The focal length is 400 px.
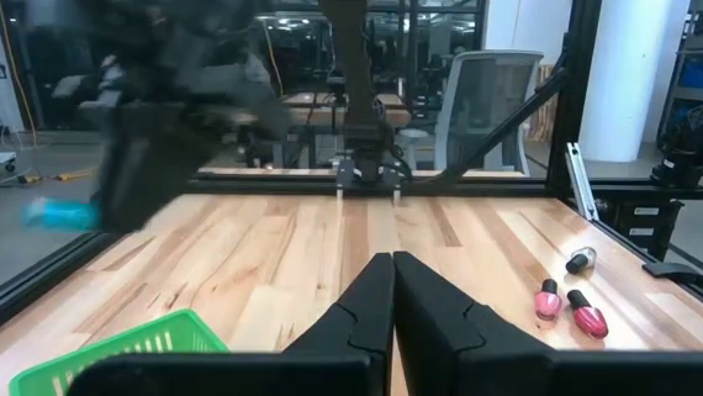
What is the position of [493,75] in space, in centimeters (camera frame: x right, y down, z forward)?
(62.4, -53.5, 172.4)

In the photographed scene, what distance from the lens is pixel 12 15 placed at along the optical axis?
143.81 inches

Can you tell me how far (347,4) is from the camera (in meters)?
0.533

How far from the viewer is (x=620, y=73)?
334.8 centimetres

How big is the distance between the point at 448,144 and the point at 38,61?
4.163 m

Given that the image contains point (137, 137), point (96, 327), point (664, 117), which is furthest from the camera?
point (664, 117)

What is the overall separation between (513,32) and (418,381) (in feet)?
12.765

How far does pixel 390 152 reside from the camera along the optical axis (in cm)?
75.0

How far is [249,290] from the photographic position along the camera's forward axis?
0.454 meters

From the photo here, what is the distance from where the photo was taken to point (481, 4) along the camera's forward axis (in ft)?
11.091

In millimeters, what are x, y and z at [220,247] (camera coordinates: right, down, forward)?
(-181, 68, 554)

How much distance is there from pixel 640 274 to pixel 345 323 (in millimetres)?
569

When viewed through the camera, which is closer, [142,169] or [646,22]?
[142,169]

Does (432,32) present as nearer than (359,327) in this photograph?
No

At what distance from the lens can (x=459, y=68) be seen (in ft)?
5.385

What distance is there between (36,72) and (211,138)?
15.805 feet

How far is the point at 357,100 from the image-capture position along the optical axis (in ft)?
2.181

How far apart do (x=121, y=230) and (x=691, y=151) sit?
926 mm

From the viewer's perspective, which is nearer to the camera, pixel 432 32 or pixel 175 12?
pixel 175 12

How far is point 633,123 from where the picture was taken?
3.459 meters

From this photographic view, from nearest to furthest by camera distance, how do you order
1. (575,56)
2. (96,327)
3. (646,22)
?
(96,327) → (575,56) → (646,22)

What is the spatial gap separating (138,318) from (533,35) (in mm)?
3805

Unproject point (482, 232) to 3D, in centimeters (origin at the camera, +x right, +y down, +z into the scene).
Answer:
(20.1, 5.3, 60.7)
